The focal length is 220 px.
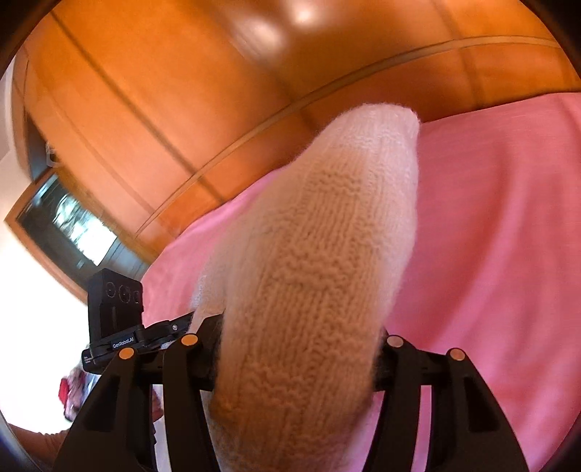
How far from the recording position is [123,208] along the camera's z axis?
2.808 feet

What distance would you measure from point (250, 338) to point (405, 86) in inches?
20.35

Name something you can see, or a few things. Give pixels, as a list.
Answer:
- pink blanket (490, 225)

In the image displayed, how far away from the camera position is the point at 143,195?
2.478 ft

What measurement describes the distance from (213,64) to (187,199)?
1.534 feet

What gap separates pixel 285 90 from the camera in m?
0.412

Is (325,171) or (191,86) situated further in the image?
(191,86)

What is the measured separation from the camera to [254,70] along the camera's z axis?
38.6 centimetres

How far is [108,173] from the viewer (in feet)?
2.300

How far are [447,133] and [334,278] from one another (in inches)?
13.01

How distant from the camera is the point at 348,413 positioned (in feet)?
0.200

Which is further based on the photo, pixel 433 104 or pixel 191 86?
pixel 191 86

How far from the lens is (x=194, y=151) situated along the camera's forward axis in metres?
0.576

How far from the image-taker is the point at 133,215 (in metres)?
0.870

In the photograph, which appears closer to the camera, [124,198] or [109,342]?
[109,342]

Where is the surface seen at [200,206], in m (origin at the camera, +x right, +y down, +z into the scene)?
(-0.305, -0.125, 0.737)

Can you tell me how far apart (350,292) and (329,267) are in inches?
0.44

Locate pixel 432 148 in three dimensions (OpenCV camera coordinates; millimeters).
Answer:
(197, -129, 242)
